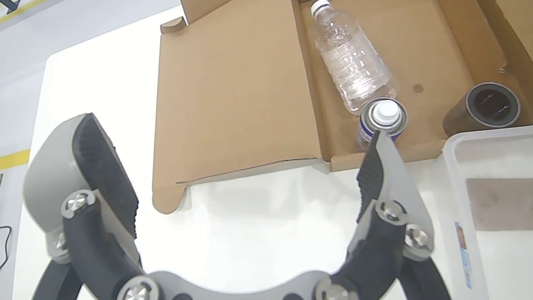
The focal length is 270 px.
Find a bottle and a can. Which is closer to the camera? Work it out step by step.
Bottle: at (358, 71), depth ≈ 33.7 cm
Can: at (383, 114), depth ≈ 25.9 cm
Depths: 25.9 < 33.7
Answer: can
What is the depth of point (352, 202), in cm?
33.8
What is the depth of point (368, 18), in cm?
41.8
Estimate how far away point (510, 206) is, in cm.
28.4
